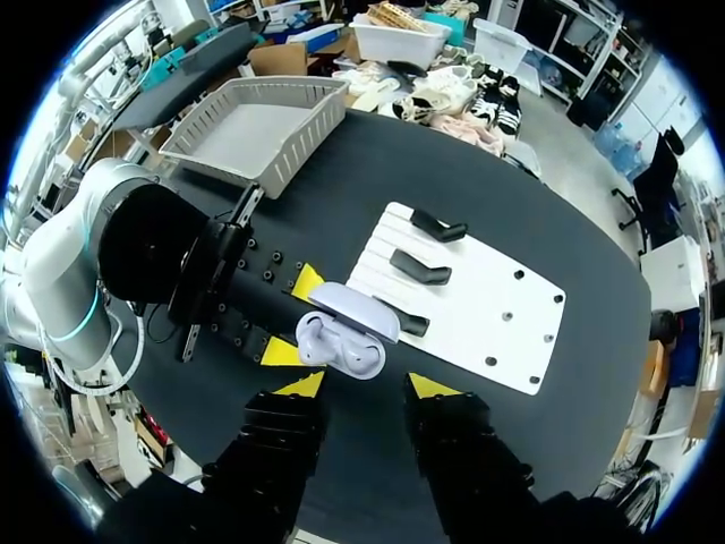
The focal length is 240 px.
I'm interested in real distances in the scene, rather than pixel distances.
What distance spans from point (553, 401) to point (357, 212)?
0.405 m

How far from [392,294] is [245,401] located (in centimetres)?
24.5

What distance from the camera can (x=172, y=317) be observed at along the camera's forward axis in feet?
0.389

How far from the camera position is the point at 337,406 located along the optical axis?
0.862 feet

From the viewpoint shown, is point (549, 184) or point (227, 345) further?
point (549, 184)

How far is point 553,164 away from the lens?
121.7 centimetres

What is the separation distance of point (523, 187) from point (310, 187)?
35.1cm

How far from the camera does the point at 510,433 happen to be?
24.0 centimetres

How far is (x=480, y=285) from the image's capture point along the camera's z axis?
0.915 feet

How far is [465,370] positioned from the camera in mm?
265

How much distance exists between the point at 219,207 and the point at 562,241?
579 millimetres

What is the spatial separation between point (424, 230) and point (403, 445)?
272 mm

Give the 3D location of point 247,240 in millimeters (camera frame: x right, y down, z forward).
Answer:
(-77, -28, 138)

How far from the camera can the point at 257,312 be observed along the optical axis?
0.291 m

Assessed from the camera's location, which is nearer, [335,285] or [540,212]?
[335,285]

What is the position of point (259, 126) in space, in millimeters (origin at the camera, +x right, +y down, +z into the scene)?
(-222, -326, 377)

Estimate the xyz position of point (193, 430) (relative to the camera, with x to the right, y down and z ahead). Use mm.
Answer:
(-280, 234, 253)

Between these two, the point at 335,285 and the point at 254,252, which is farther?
the point at 254,252

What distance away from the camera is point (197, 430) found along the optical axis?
0.831ft

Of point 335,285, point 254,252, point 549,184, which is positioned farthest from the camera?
point 549,184

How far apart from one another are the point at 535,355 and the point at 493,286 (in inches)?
4.55

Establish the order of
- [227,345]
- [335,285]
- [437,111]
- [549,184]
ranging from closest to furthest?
[335,285], [227,345], [437,111], [549,184]

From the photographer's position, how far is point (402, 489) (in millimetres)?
232
